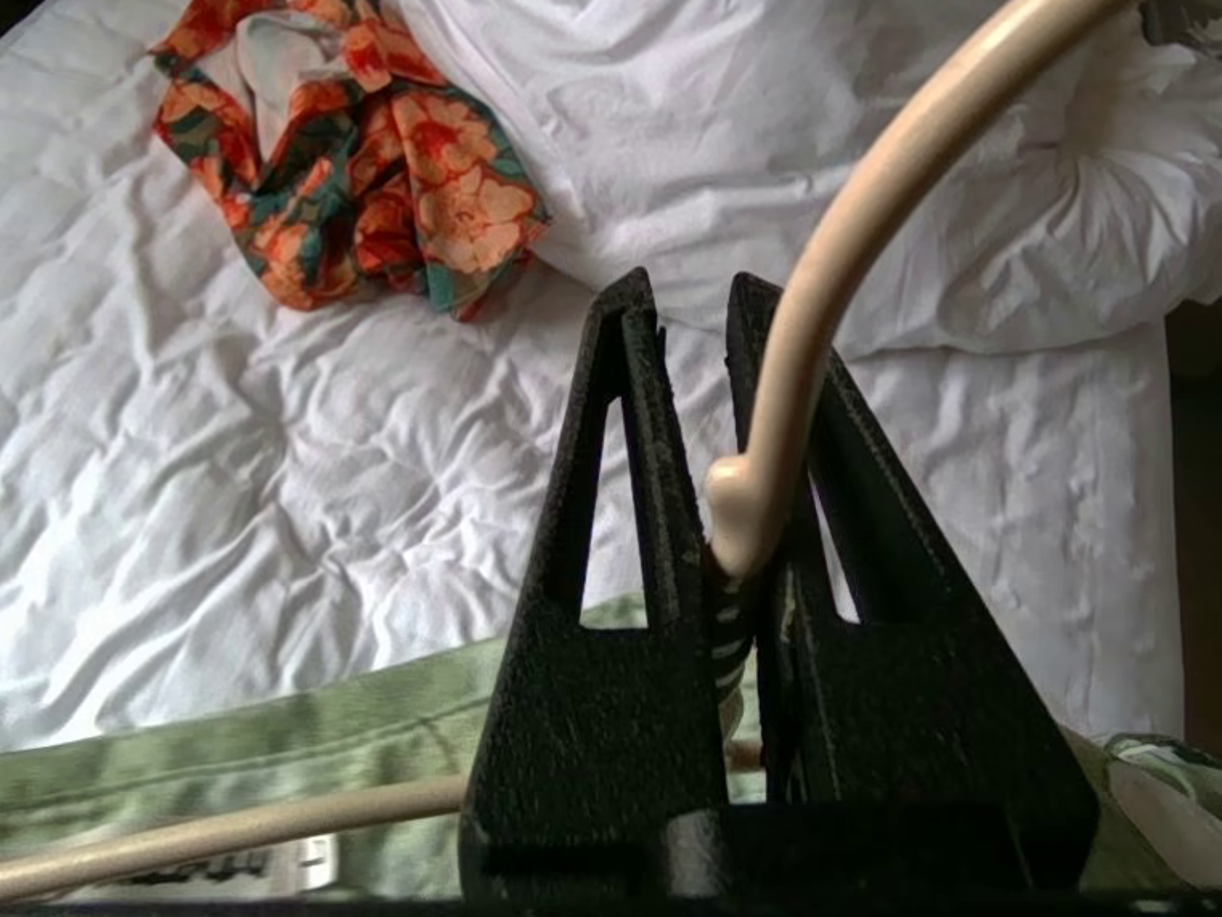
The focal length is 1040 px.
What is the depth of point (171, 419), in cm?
77.2
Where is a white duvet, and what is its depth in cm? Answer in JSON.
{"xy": [26, 497], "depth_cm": 71.6}
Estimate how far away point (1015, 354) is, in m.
0.951
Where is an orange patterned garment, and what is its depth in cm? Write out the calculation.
Pixel: (347, 154)
Edges: (239, 245), (428, 59)
Span in pixels = √((428 − 239)² + (245 − 59)²) = 265 px
Real span ≈ 22.7 cm
Distance from the camera = focal length × real span / span in pixels = 1040 × 22.7 / 265 = 89.1 cm
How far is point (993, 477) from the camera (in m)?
0.867
